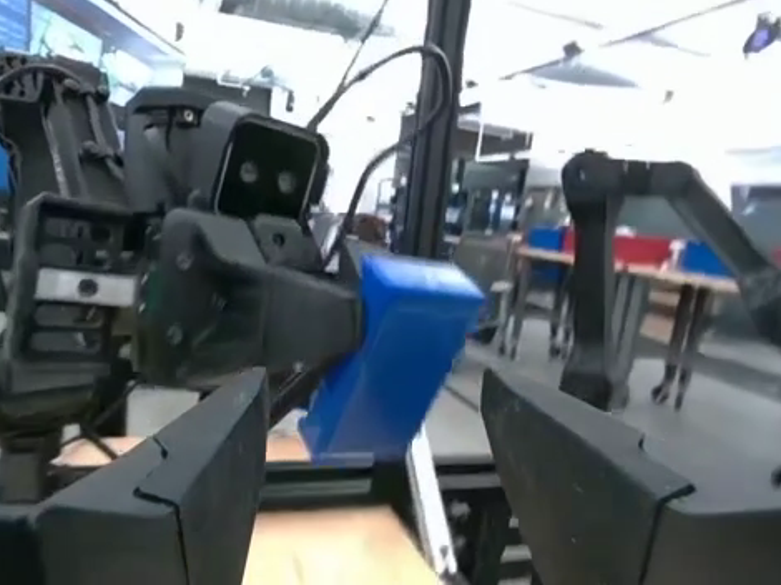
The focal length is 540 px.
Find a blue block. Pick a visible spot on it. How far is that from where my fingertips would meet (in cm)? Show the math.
Where the fingertips would meet: pixel (373, 385), depth ~ 11.0 cm
Blue block: pixel (424, 301), depth ~ 14.0 cm
Forward = object depth - fingertip depth = 14.0 - 11.0 = 3.0 cm
Right of the fingertips ~ 1.6 cm
Down from the fingertips ~ -1.6 cm
Total distance = sqrt(forward**2 + right**2 + down**2) = sqrt(3.0**2 + 1.6**2 + (-1.6)**2) = 3.8 cm
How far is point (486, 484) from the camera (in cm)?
60.7
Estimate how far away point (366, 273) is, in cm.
13.9
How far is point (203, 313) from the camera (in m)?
0.176
